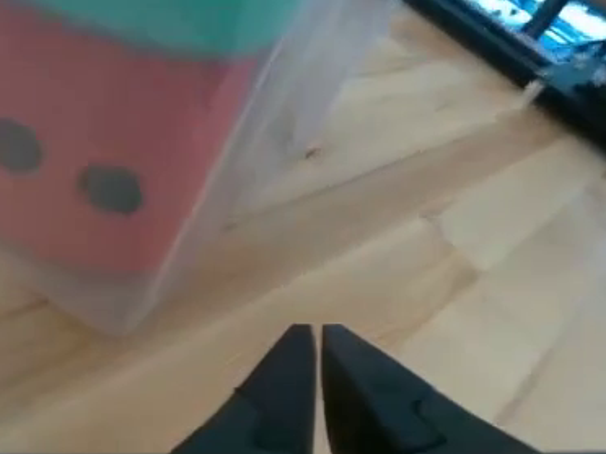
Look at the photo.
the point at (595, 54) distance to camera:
0.488 m.
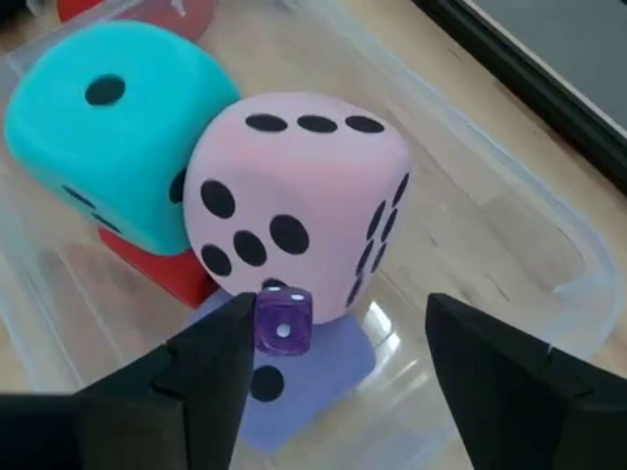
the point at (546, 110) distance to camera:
0.349 m.
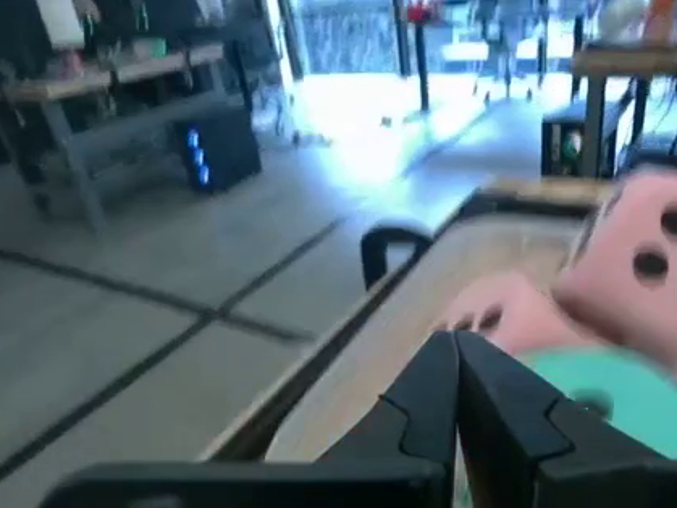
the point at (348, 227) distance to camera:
2.883 m.
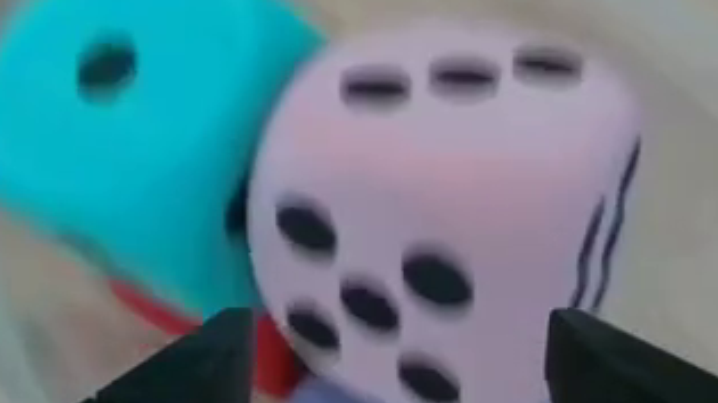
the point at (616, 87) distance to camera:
0.175 m.
